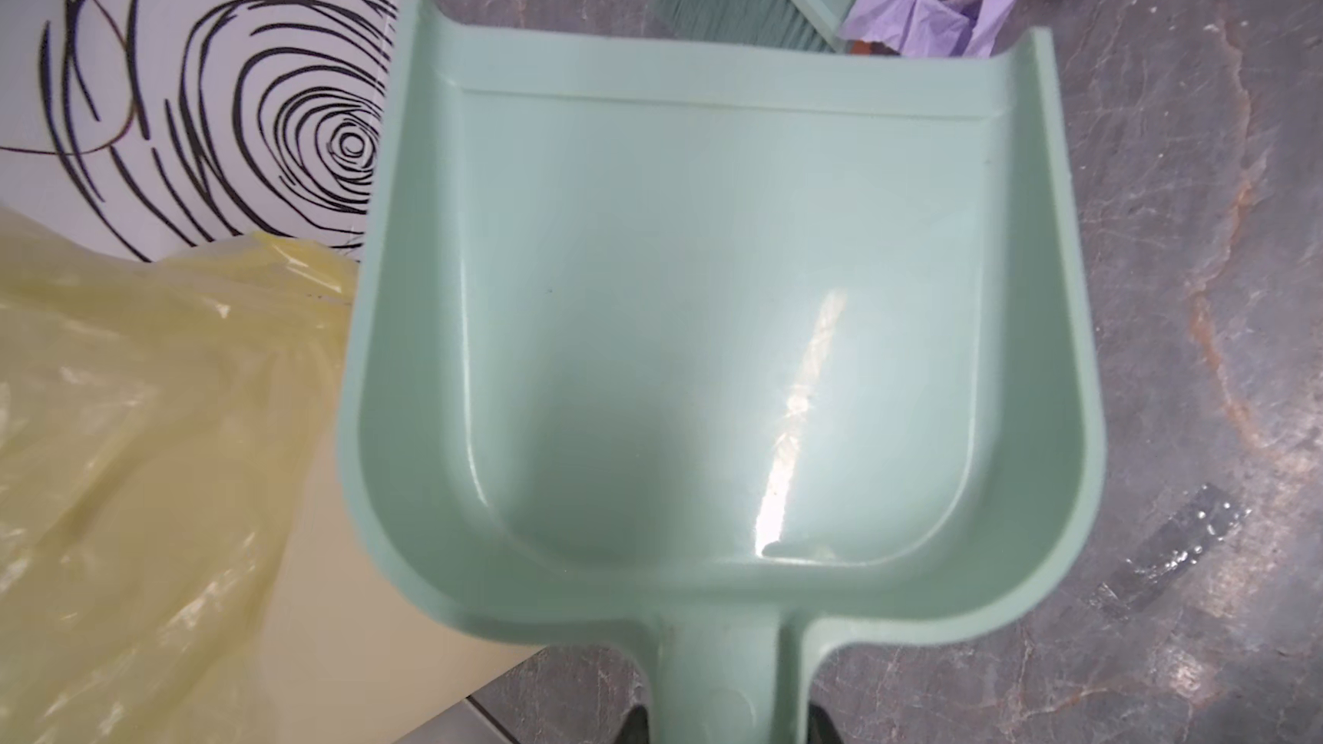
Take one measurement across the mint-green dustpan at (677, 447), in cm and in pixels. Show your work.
Real span ~ 13.6 cm
Edge pixels: (339, 427), (1103, 474)
Apparent span = sqrt((1103 - 339)**2 + (474 - 427)**2) = 765 px
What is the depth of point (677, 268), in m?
0.124
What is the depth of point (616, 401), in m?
0.121
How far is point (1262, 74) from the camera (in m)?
0.211
